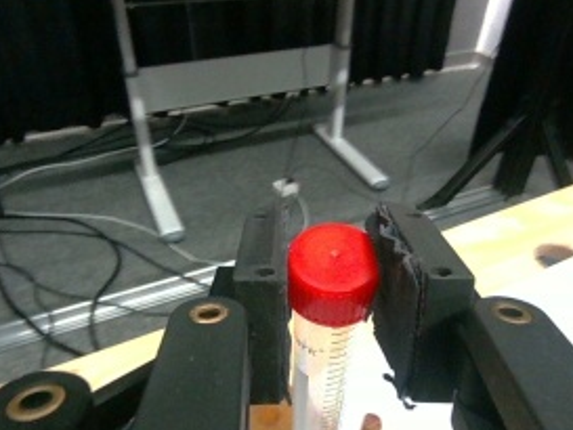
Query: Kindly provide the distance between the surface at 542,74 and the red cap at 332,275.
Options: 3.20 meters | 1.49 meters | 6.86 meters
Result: 1.49 meters
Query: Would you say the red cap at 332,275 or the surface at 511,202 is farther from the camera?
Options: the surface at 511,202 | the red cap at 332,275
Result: the surface at 511,202
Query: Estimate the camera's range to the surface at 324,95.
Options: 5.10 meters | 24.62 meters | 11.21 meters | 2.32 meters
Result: 2.32 meters
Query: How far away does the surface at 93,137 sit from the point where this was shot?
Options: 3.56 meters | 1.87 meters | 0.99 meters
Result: 1.87 meters
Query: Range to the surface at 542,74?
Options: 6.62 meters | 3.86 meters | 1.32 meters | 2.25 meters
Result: 1.32 meters
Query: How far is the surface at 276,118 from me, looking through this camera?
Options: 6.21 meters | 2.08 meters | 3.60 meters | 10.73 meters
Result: 2.08 meters
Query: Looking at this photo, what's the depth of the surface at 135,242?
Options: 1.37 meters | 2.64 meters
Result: 1.37 meters
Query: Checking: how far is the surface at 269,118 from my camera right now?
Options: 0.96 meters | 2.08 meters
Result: 2.08 meters
